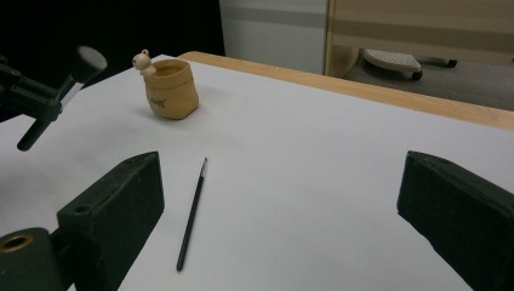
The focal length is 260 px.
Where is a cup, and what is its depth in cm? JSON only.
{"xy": [170, 89], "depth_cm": 39.7}
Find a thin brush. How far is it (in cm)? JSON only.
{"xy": [192, 215], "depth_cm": 27.4}
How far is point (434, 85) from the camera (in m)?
1.643
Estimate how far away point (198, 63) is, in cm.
62.4
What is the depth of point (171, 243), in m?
0.254
